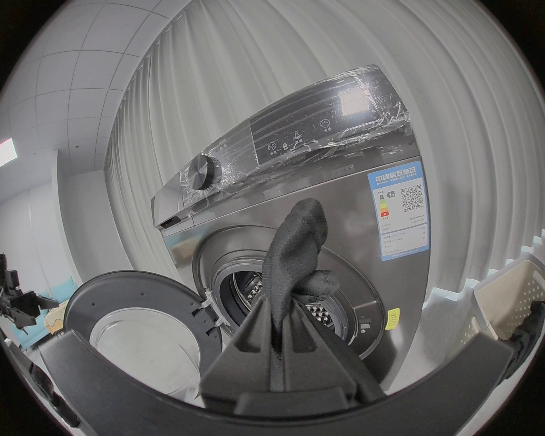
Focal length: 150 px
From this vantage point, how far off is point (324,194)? Its depth is about 17.1 cm.
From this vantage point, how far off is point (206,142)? Its depth is about 76.3 cm.
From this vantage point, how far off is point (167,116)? Its depth is about 78.7 cm.
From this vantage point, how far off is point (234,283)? Its depth is about 42.1 cm.
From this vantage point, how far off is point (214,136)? Its depth is about 72.8 cm.
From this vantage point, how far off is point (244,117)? Its depth is about 62.9 cm.
